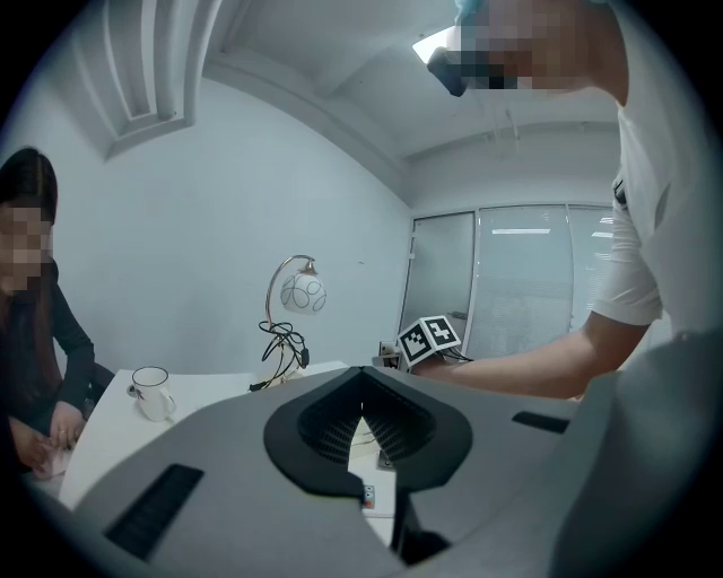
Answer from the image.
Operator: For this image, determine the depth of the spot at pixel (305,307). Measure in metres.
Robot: Approx. 0.445 metres
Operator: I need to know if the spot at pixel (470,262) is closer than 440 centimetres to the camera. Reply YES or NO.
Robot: YES
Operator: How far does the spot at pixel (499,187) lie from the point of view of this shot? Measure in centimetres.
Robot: Approx. 159.1 centimetres
